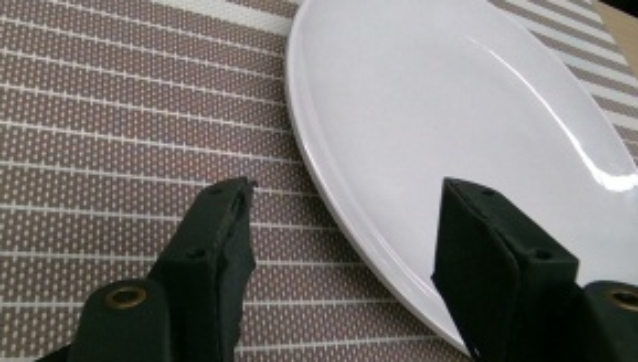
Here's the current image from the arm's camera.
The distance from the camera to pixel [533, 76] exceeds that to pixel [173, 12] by 8.8 cm.
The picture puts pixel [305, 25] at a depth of 18.8 cm.
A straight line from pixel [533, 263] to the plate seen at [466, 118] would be 17.5 cm long.
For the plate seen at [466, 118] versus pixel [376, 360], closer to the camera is pixel [376, 360].
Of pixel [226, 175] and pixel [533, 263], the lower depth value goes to pixel [533, 263].
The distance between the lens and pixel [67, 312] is 11.7 cm.
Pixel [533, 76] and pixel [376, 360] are 19.5 cm apart.
